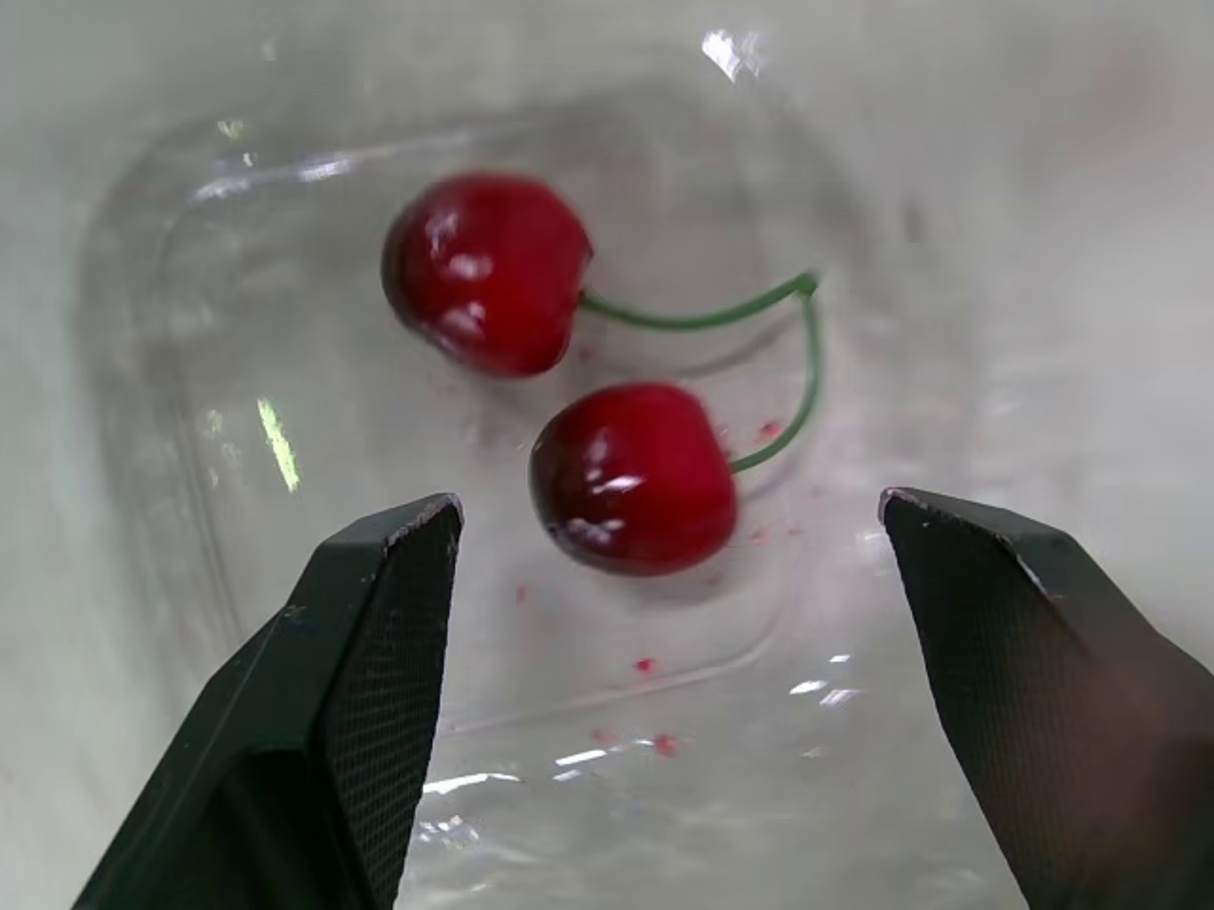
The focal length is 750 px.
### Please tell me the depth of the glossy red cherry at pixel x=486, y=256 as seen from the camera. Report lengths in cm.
10.3 cm

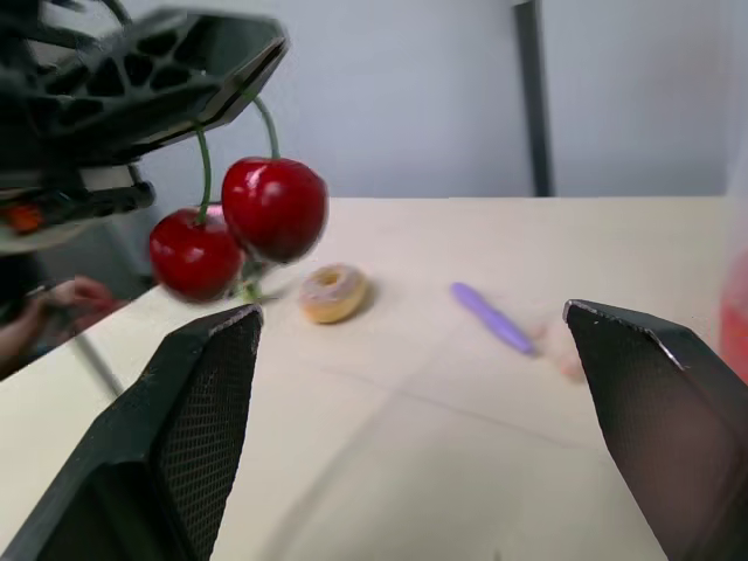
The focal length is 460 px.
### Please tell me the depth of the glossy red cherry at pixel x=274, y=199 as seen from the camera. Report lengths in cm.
12.2 cm

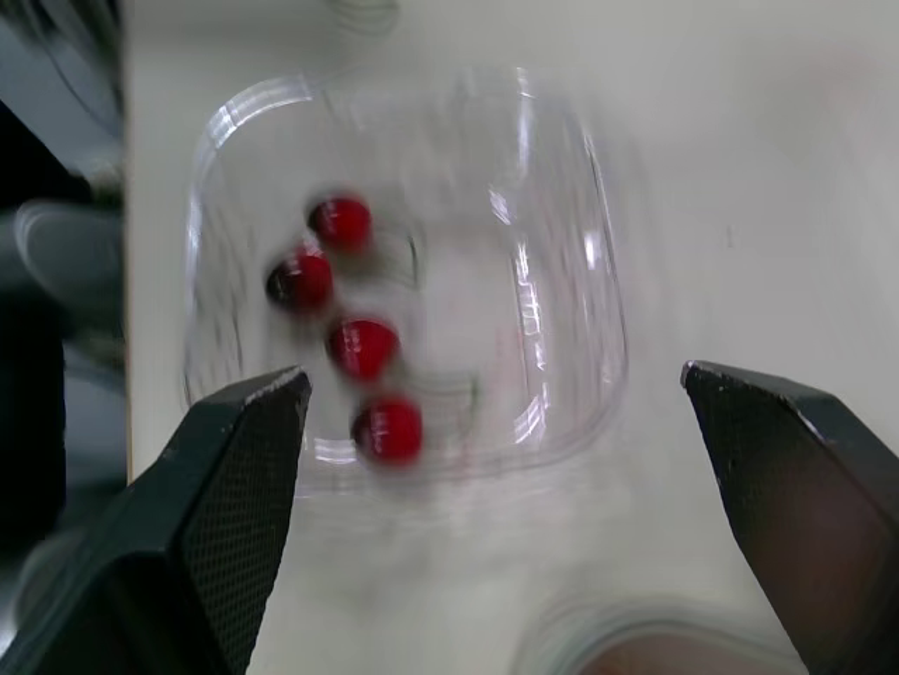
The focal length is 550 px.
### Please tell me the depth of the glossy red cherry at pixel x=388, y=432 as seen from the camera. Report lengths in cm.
22.0 cm

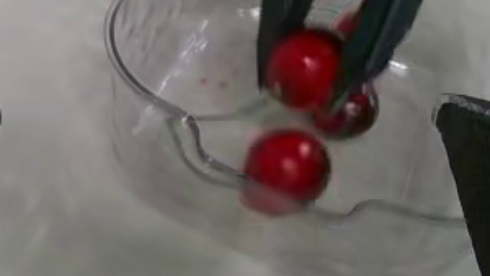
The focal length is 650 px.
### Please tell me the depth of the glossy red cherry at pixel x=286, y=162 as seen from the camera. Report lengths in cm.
22.1 cm

